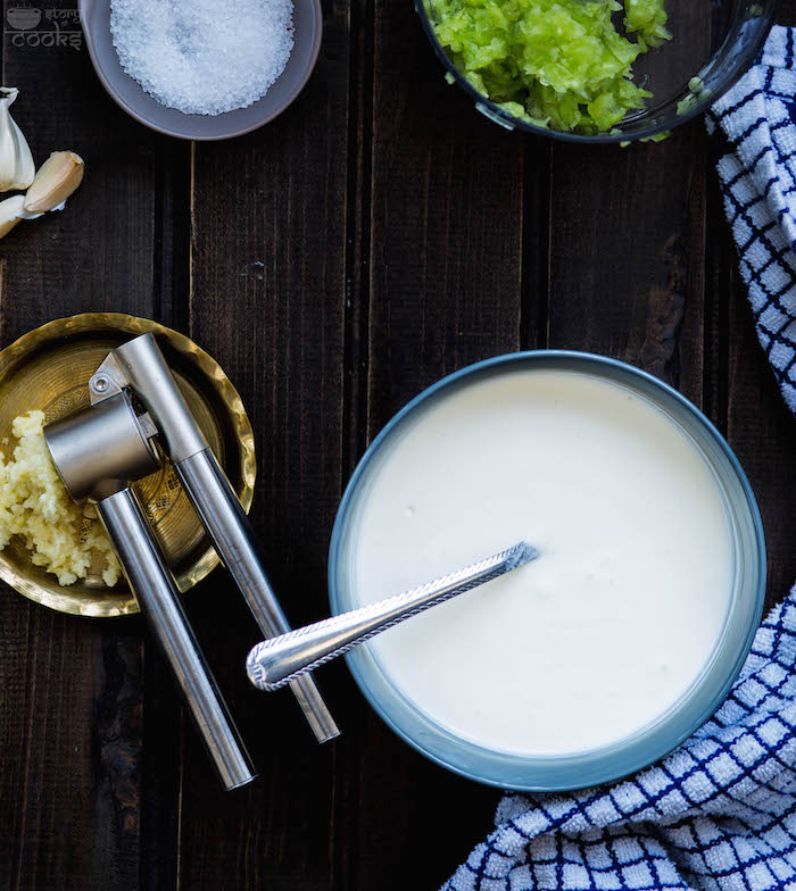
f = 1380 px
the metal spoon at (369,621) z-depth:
49.4cm
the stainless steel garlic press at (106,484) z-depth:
54.5cm
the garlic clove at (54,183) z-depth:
58.0cm
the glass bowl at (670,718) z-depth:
54.6cm
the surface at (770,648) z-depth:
58.7cm
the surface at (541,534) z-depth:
53.1cm
